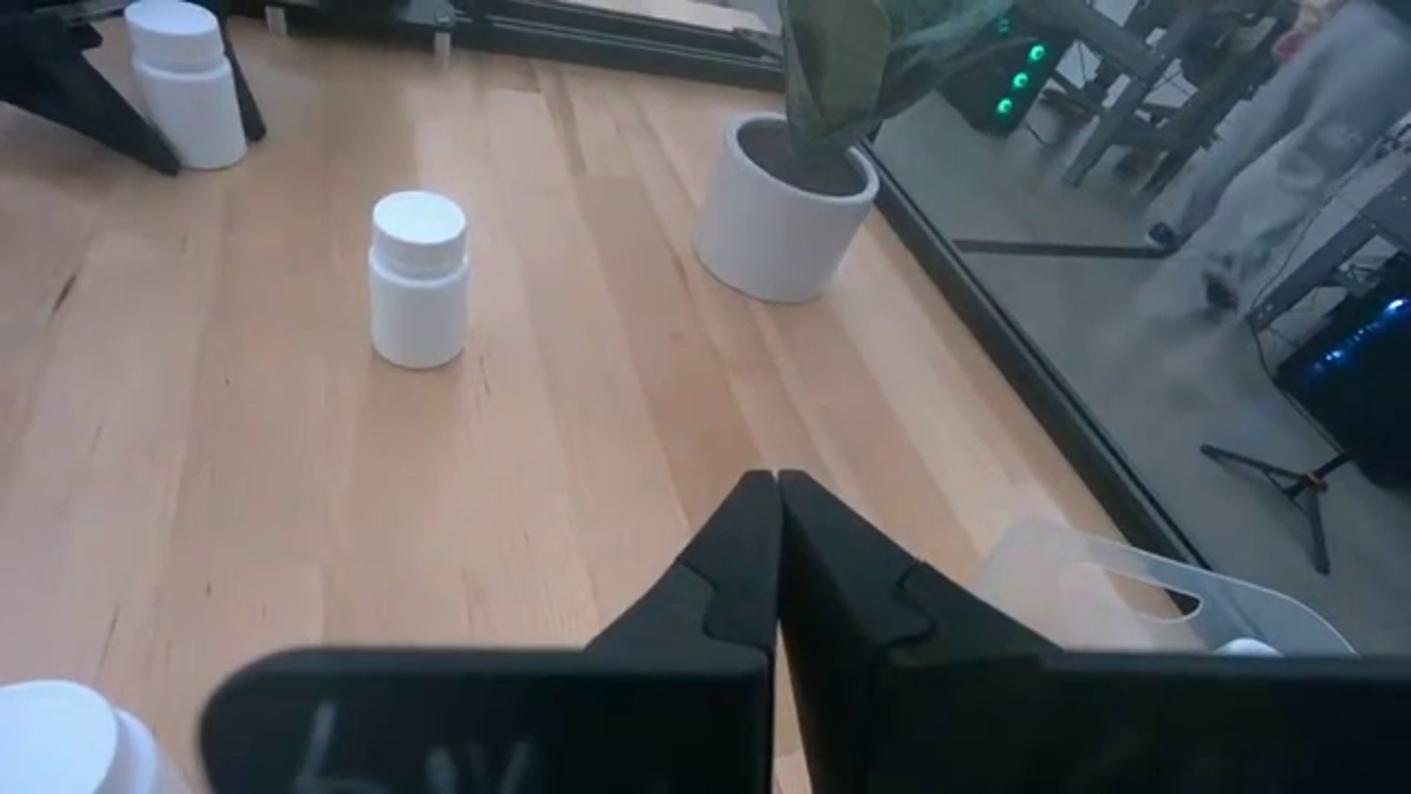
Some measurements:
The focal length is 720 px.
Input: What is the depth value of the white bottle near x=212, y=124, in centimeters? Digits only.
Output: 35.9
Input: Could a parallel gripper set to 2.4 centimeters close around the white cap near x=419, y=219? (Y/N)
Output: N.
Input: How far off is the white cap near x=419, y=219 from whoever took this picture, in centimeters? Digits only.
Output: 28.4
